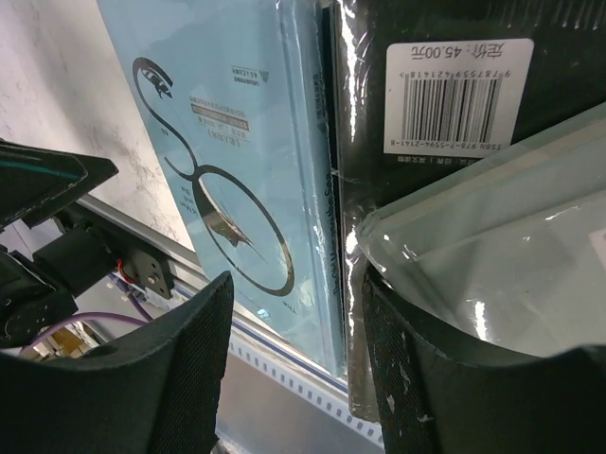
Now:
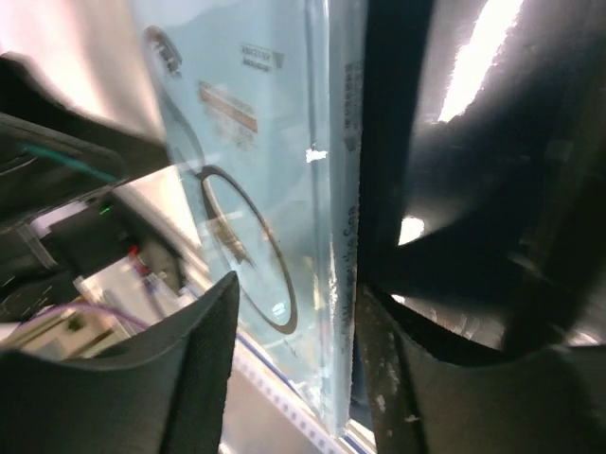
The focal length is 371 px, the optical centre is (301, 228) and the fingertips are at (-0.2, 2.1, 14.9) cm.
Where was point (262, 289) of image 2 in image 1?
[259, 262]
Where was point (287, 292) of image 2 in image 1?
[283, 257]
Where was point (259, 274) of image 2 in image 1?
[256, 249]
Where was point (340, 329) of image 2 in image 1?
[330, 273]
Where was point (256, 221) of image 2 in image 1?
[250, 203]
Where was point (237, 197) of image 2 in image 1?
[231, 187]
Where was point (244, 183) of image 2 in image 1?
[238, 173]
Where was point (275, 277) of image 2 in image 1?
[270, 247]
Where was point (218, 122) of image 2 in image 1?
[210, 128]
